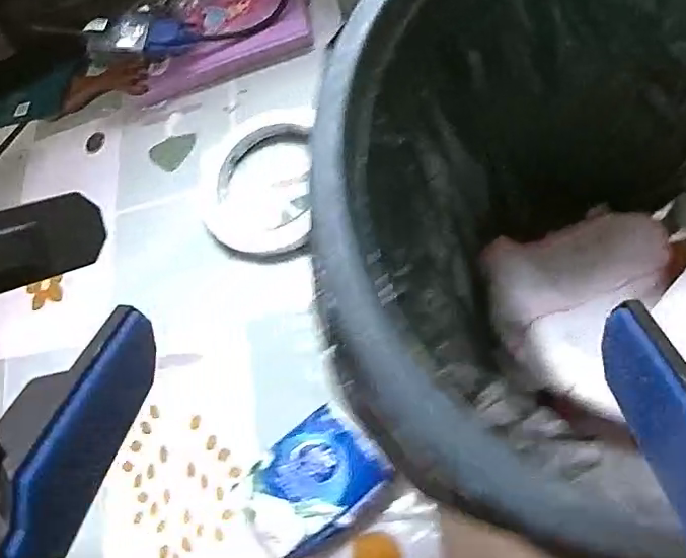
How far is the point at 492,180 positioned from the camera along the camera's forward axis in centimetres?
32.8

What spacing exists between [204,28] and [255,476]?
0.338 m

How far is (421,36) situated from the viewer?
0.754 feet

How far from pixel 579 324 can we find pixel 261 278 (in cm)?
18.9

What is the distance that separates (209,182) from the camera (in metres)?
0.412

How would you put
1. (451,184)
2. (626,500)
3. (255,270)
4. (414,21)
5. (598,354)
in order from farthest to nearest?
(255,270) → (598,354) → (451,184) → (414,21) → (626,500)

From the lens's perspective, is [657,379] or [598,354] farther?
[598,354]

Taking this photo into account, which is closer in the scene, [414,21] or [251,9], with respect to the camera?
[414,21]

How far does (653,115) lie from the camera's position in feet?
1.074

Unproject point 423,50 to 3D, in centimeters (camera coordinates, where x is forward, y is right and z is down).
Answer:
(23.3, 3.1, -8.9)

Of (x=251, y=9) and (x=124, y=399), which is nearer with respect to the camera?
(x=124, y=399)

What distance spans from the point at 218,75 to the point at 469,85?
0.818 ft

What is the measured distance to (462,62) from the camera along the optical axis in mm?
257

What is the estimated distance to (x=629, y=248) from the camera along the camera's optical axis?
359mm

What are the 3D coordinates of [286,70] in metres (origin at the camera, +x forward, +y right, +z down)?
(0.440, -0.043, -0.152)

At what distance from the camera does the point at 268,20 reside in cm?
43.8

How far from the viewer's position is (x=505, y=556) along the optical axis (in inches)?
11.40

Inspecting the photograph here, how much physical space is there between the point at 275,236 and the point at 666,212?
26.6 cm

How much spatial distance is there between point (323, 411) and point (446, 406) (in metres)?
0.170

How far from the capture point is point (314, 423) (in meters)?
0.320

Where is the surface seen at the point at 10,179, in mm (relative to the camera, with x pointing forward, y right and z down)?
(496, -296, -75)

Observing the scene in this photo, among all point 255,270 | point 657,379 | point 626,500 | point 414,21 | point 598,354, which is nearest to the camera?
point 657,379

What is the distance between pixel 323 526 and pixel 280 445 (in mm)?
49
